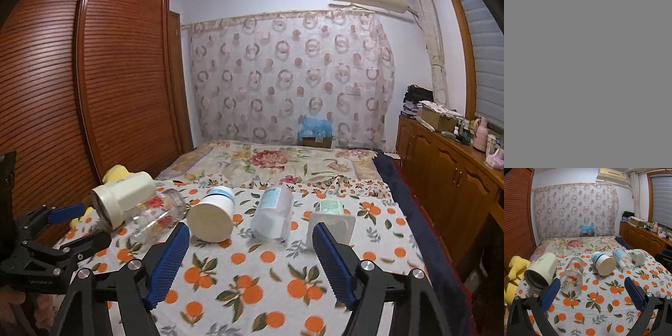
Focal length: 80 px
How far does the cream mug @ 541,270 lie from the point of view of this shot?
0.180 meters.
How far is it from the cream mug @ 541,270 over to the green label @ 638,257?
0.352 meters.
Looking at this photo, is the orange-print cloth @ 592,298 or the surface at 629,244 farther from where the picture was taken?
The surface at 629,244.
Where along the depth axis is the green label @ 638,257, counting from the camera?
0.286 meters.
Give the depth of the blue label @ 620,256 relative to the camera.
0.292 meters.
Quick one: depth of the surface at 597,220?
2.021 meters.
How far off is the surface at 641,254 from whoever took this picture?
0.285 meters.
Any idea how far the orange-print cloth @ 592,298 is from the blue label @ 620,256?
0.187 meters.
